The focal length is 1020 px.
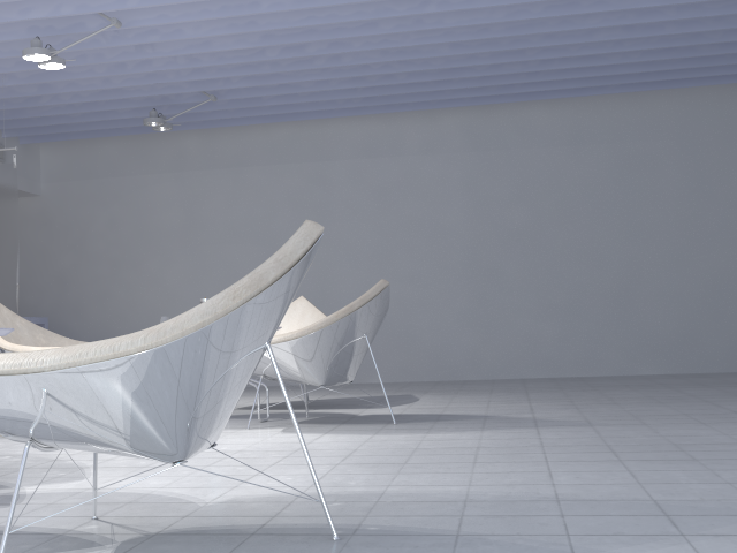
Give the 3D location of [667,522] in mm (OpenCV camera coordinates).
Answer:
(714, 590, 2500)

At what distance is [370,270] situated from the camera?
31.9 feet

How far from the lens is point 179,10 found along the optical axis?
6308 mm

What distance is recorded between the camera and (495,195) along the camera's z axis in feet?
31.5

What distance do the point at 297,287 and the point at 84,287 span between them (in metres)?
8.10

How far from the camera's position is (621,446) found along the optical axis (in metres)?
4.05

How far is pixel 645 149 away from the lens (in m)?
9.43

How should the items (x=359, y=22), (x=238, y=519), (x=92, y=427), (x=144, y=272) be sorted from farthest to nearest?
(x=144, y=272)
(x=359, y=22)
(x=238, y=519)
(x=92, y=427)

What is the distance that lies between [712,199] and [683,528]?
7.39 metres

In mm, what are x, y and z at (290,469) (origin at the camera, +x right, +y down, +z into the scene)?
(-281, 697, 3664)

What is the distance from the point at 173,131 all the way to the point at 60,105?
158 centimetres

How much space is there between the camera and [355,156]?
32.1 ft

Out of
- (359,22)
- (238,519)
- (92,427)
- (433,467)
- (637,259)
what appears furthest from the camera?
(637,259)

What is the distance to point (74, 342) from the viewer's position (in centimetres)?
625

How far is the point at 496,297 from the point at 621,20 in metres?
3.22

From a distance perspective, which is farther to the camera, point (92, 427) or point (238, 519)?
point (238, 519)

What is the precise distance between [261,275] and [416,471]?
1501 mm

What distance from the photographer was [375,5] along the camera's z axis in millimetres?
6503

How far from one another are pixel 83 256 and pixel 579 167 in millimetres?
4878

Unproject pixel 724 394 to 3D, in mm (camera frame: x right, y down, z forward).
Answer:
(2231, 745, 6602)

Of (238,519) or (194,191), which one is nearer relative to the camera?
(238,519)

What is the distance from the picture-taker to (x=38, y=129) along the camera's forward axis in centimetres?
938

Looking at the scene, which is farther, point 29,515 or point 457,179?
point 457,179
